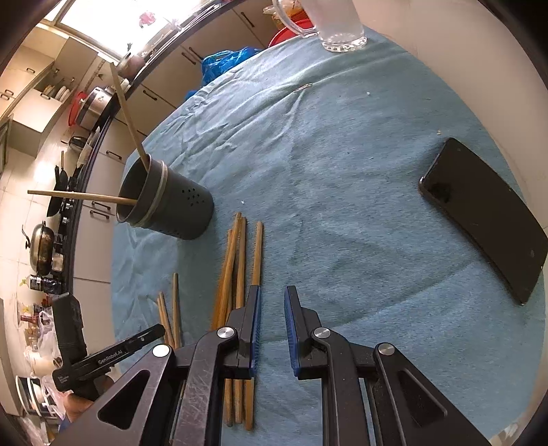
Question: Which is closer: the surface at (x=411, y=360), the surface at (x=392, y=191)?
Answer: surface at (x=411, y=360)

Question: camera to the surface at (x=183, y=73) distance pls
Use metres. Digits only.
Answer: 0.944

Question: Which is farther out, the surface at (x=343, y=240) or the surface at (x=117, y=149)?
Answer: surface at (x=117, y=149)

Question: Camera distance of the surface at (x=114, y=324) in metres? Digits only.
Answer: 0.346

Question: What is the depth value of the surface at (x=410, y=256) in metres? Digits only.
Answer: 0.146

